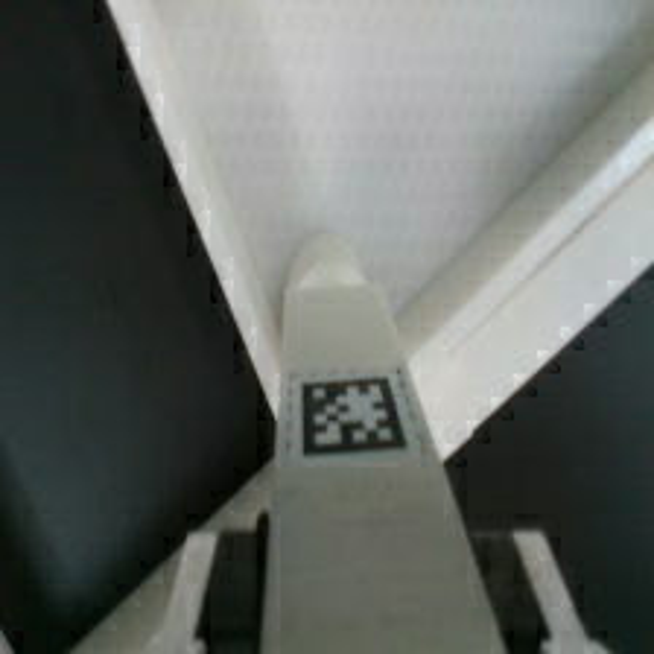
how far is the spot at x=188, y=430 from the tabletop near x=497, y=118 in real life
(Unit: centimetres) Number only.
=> 14.3
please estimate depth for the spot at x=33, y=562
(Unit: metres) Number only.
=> 0.199
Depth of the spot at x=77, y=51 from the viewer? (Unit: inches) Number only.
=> 6.4
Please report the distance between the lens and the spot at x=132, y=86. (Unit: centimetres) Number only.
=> 16.6
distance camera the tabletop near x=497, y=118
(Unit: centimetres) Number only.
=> 17.9
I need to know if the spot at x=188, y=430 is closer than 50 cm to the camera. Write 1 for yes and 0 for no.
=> 1
